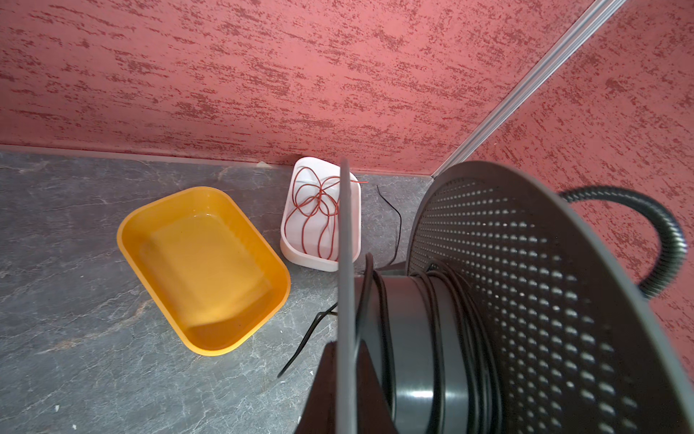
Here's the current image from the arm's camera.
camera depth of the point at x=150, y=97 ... 16.4 in.
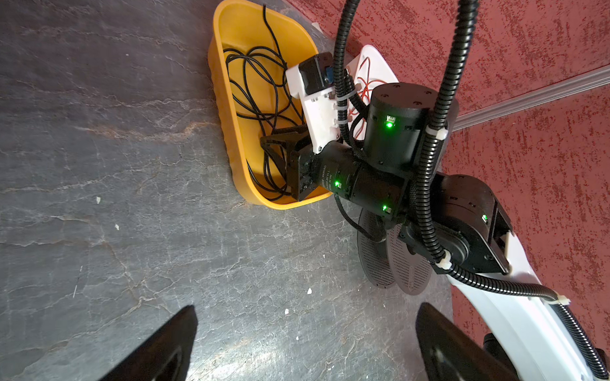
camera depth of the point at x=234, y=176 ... 11.4 in.
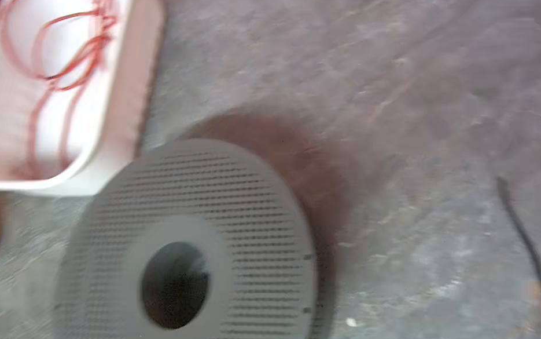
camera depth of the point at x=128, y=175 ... 12.3 in.
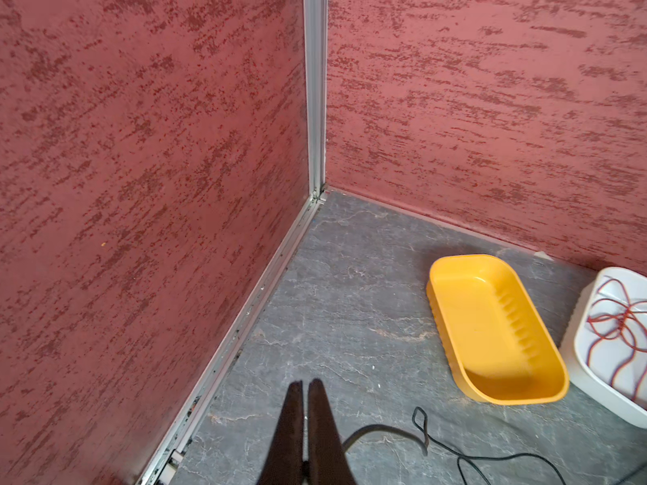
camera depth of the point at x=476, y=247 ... 26.0 in.
